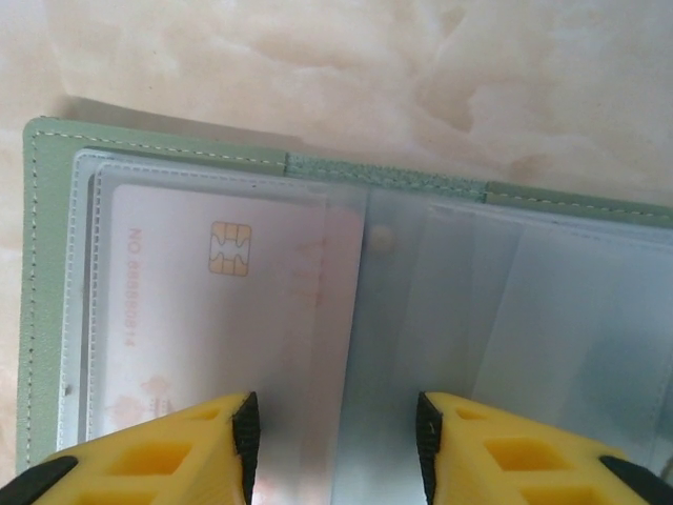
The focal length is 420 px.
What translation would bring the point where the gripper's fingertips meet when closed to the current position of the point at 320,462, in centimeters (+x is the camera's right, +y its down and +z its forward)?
(-0.4, 1.2, 0.1)

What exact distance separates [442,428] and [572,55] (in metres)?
0.08

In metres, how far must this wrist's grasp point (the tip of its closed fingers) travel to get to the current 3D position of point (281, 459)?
0.02

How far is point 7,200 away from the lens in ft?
0.33

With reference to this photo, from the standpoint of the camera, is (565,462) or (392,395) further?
(392,395)

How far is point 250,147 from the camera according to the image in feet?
0.31

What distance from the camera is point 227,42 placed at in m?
0.09

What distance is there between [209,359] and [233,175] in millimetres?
41

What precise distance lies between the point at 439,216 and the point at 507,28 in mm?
42

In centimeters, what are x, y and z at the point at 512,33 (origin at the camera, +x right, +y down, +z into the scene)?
(3.7, -4.7, 8.6)

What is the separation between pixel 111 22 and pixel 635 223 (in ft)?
0.41

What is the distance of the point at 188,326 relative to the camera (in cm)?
9.1

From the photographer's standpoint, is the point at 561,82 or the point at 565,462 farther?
the point at 561,82

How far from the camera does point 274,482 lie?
0.09 m

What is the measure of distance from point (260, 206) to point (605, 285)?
2.98 inches

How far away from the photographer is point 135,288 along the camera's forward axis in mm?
91

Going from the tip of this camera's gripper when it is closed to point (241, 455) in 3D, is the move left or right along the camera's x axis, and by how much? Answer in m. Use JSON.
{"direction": "left", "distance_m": 0.019}

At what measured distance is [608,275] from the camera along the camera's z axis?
0.289ft

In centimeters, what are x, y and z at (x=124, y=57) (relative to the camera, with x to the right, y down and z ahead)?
(-4.9, -4.6, 9.4)

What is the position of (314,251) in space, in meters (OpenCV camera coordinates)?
(-0.005, -0.001, 0.088)

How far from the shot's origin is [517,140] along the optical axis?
0.09 m

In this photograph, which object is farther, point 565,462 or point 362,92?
point 362,92

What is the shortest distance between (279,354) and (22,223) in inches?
2.86

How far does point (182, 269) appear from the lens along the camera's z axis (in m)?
0.09
